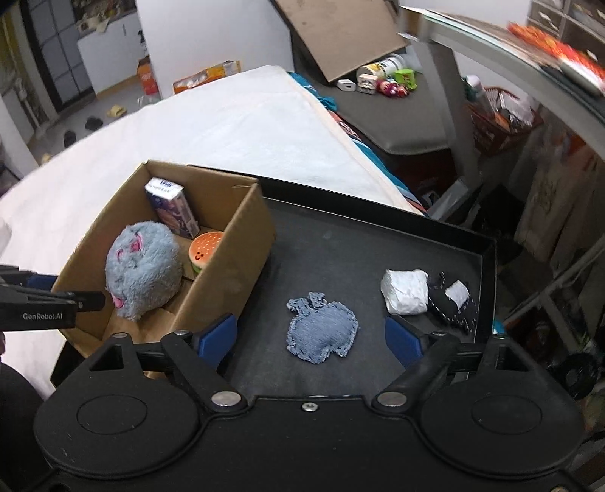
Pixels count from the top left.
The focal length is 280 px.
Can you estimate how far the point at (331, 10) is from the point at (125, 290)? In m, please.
Around 0.772 metres

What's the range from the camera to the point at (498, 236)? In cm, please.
Around 53.3 centimetres

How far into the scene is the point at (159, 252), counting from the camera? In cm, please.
Around 24.1 centimetres

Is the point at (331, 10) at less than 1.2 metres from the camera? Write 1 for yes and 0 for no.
1

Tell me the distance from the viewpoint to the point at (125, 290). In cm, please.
Around 21.8 centimetres

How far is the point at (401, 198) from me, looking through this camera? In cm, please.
Around 34.0 centimetres

